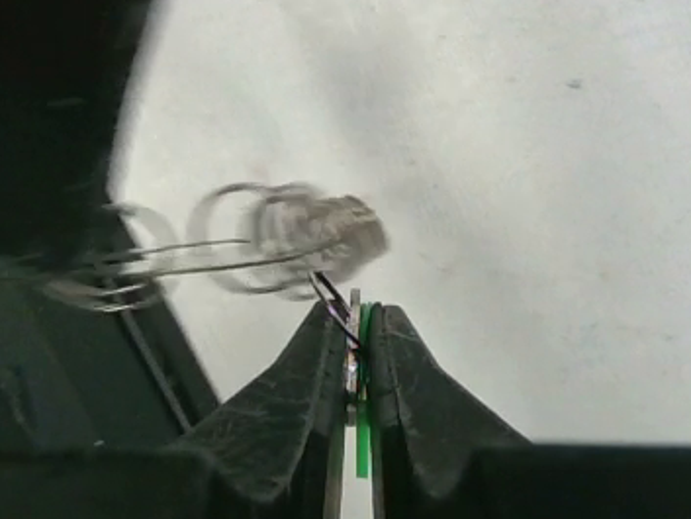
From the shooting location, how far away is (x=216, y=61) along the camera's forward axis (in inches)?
14.27

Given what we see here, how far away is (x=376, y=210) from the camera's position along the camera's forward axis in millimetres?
369

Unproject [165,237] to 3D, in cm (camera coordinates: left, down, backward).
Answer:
(8.5, -1.1, -37.0)

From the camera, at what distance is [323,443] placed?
84 millimetres

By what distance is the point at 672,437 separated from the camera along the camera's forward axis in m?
0.379

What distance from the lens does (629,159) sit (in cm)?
36.7

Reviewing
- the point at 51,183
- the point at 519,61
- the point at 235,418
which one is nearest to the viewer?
the point at 235,418

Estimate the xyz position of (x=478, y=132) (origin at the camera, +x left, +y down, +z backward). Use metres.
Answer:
(-0.064, -0.061, -0.366)

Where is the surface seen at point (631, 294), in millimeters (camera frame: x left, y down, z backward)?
(-140, 17, -373)

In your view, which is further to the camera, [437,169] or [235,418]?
[437,169]

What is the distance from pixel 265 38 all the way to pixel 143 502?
35.0 cm

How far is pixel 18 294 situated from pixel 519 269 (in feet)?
0.785

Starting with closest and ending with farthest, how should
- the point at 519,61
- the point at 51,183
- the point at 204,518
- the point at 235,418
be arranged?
the point at 204,518 < the point at 235,418 < the point at 51,183 < the point at 519,61

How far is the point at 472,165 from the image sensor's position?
0.367m

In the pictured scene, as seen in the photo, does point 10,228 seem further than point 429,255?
No

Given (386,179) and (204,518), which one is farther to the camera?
(386,179)

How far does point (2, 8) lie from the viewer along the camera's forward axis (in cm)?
8.9

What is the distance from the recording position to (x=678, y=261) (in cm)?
37.2

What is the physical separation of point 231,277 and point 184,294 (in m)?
0.024

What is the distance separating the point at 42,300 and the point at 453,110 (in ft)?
0.707

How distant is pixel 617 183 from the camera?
36.8 centimetres

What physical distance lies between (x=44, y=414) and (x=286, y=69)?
20.1 cm

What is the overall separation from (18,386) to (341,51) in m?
0.221
